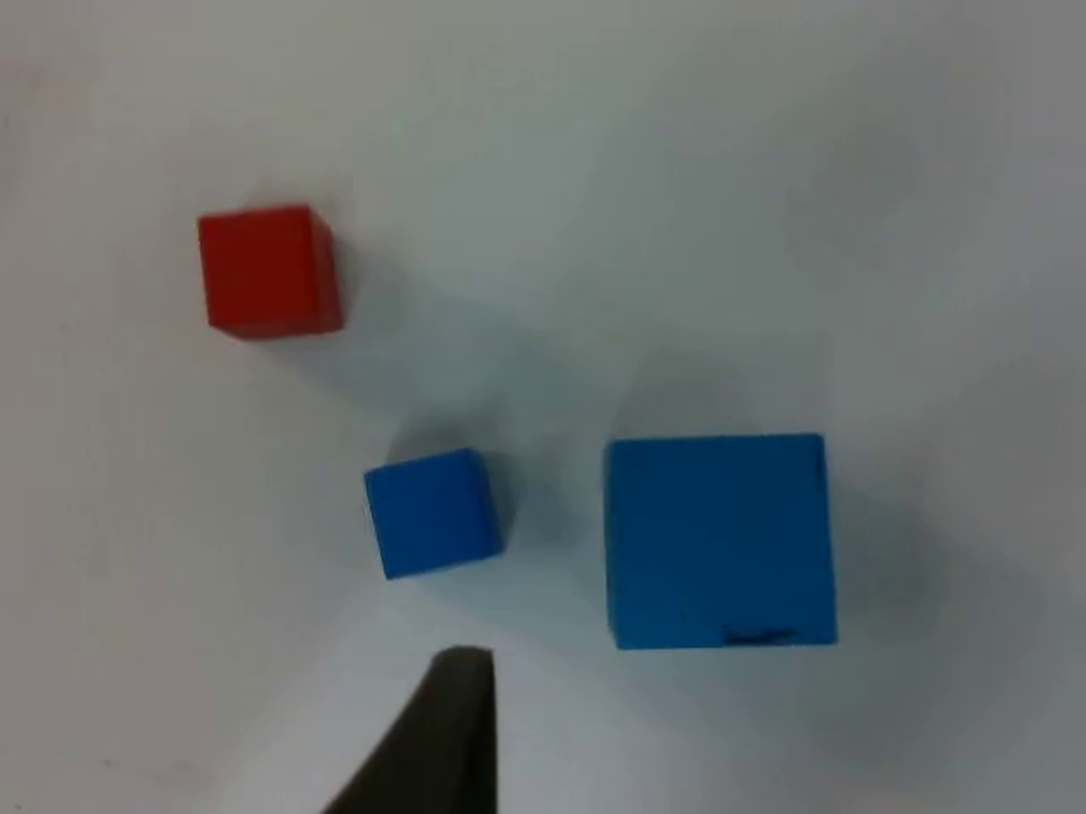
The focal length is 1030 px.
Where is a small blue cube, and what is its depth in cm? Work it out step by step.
Pixel: (433, 511)
Opposite edges: (374, 526), (493, 498)
Size in the image = √((493 − 374)² + (526 − 498)²) = 122 px
Real size ≈ 3.1 cm
Distance = focal length × real size / size in the image = 1030 × 3.1 / 122 = 26.2 cm
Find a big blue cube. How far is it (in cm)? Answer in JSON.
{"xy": [722, 540], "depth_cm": 23.8}
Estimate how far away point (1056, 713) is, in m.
0.282
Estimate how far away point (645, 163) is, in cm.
30.1
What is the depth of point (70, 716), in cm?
28.4
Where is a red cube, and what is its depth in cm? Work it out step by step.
Pixel: (268, 270)
Opposite edges: (202, 281), (337, 264)
Size in the image = √((337 − 202)² + (281 − 264)²) = 136 px
Real size ≈ 3.7 cm
Distance = focal length × real size / size in the image = 1030 × 3.7 / 136 = 28.0 cm
